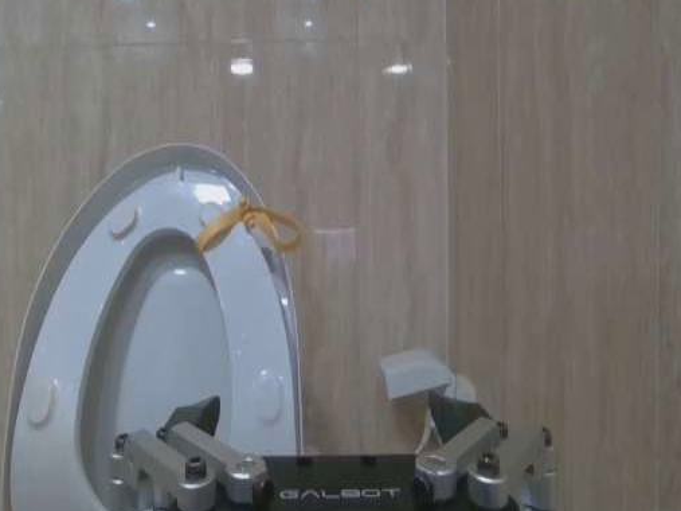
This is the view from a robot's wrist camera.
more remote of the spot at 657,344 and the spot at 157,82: The spot at 157,82
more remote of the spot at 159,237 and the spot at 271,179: The spot at 271,179
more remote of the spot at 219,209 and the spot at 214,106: The spot at 214,106
